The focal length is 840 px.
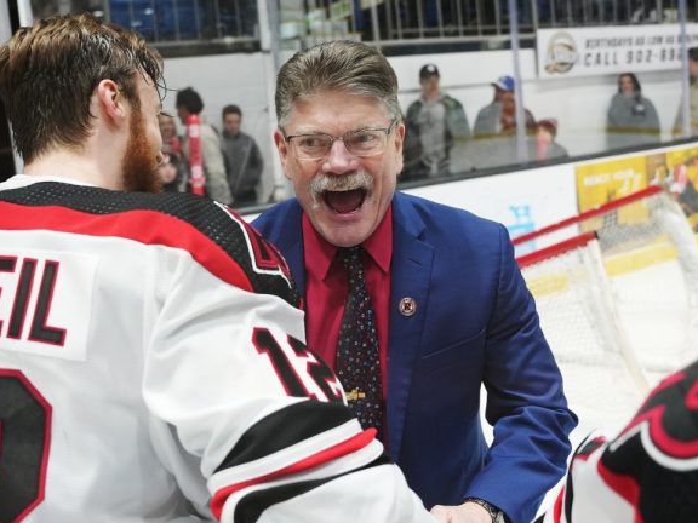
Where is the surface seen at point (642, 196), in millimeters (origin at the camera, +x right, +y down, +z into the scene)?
(1042, -230, 3029)

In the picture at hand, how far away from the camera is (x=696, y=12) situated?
7011 mm

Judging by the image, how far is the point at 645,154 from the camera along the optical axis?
5546 millimetres

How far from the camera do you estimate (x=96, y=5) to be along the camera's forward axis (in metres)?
3.91

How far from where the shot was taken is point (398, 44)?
556 centimetres

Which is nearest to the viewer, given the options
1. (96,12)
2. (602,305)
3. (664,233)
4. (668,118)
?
(602,305)

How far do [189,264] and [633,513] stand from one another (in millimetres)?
416

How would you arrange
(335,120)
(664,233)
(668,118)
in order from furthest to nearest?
(668,118)
(664,233)
(335,120)

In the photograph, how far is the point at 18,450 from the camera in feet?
2.56

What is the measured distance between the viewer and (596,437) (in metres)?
0.66

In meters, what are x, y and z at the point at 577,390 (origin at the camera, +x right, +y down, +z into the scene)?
(0.70, 0.40, 2.63)

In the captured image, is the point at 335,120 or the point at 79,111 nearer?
the point at 79,111

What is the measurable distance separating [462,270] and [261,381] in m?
0.63

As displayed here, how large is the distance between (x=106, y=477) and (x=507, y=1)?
568cm

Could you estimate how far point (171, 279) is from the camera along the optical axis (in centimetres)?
75

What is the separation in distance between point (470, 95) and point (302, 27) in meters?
1.60

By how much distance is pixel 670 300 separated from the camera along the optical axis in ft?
10.8

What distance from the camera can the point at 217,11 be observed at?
455cm

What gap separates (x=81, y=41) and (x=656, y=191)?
253cm

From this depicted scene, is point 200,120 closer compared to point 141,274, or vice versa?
point 141,274

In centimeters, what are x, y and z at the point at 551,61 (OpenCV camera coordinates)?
(150, -148, 628)

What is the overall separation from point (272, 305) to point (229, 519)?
0.20m
